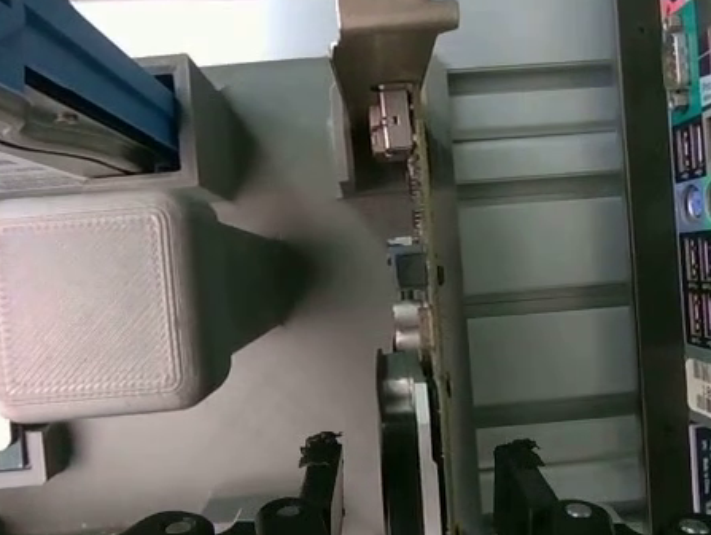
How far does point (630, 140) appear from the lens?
0.201 meters

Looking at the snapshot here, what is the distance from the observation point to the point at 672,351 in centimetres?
20.2

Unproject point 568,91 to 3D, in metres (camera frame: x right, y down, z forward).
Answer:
(0.076, -0.062, 0.219)

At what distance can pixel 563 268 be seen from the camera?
0.721 ft

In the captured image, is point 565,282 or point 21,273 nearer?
point 21,273

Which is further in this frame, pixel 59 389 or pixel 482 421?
pixel 482 421

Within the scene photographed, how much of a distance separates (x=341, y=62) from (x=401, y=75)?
18mm

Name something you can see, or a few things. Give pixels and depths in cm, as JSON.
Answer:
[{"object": "silver metal bracket", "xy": [384, 35], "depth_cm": 10.0}, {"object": "black cooler", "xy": [403, 523], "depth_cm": 14.3}]

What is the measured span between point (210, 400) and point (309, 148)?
9.4 centimetres

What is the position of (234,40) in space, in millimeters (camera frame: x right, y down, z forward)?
(-42, -80, 223)

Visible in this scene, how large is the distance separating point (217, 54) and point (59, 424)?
5.50 inches

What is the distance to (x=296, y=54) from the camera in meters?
0.222

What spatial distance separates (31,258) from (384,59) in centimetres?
6.7

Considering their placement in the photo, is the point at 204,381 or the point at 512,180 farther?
the point at 512,180

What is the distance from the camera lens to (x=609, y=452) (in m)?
0.219

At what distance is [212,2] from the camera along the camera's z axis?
0.223 m

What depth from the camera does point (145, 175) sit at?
17.8 cm

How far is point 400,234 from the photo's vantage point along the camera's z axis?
21.8 centimetres
